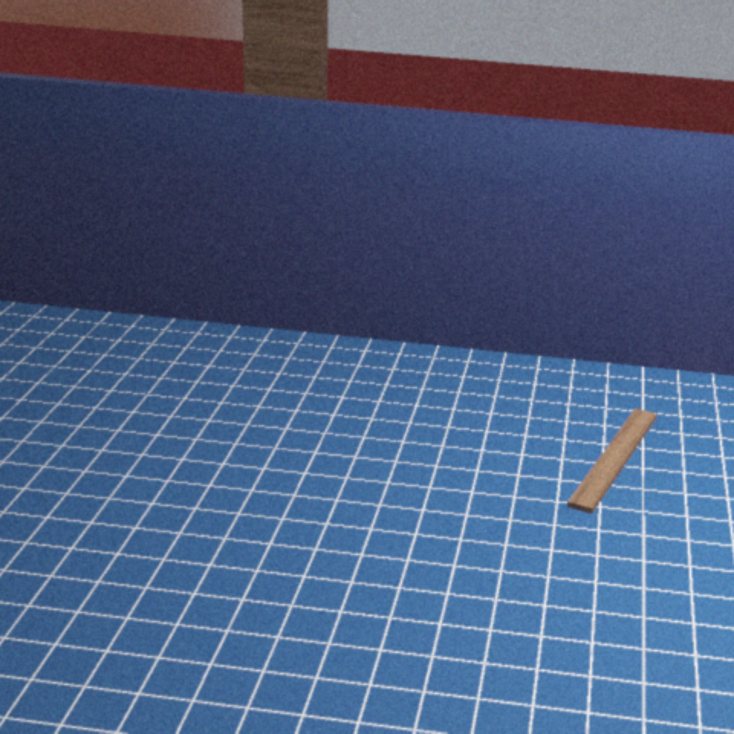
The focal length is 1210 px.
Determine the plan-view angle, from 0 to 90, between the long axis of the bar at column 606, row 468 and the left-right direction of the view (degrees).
61

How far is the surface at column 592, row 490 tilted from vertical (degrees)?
89

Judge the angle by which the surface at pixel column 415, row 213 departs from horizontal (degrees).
90

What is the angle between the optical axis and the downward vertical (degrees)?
64

